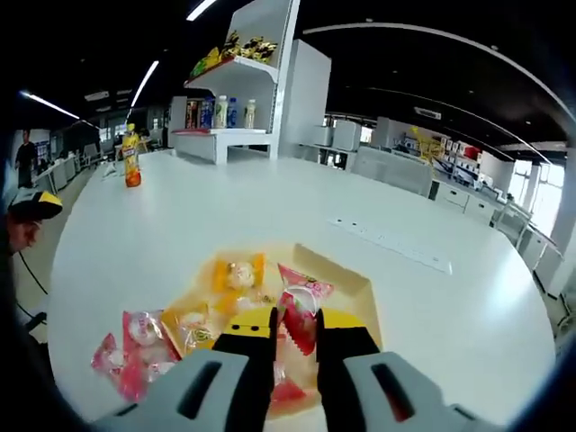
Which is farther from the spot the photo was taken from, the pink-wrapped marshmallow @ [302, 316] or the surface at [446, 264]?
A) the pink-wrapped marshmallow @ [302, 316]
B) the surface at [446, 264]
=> B
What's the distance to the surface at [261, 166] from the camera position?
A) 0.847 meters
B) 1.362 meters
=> A
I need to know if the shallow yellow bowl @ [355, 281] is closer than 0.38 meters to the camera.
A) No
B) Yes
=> B
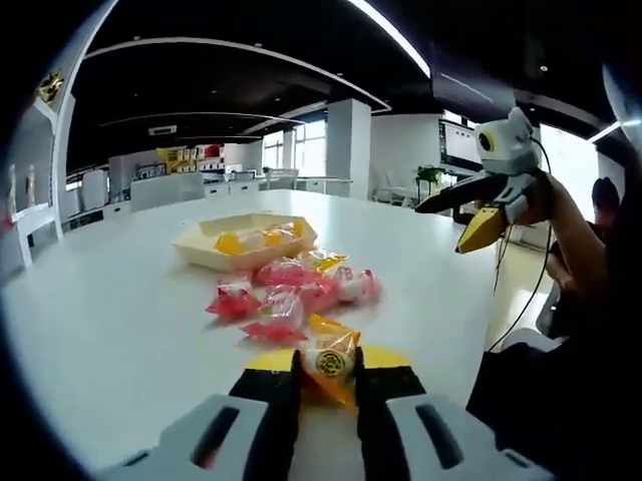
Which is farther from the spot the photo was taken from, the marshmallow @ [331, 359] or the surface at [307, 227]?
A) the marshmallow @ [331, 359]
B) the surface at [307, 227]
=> B
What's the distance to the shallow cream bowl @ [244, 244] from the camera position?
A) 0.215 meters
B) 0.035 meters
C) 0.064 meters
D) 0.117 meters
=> A
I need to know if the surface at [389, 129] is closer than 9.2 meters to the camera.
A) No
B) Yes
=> B
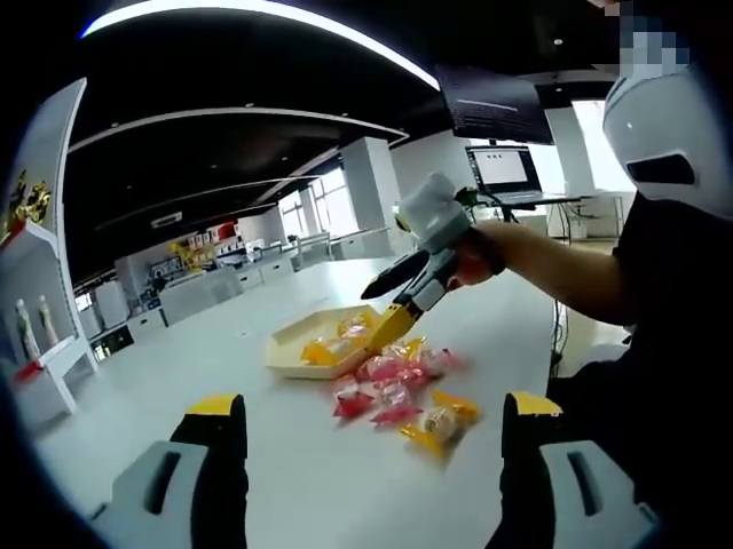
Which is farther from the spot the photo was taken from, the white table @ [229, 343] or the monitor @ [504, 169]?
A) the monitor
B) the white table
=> A
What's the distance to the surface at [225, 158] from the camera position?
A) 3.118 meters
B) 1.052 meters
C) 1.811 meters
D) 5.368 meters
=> A
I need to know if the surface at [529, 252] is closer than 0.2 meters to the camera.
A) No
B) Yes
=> A
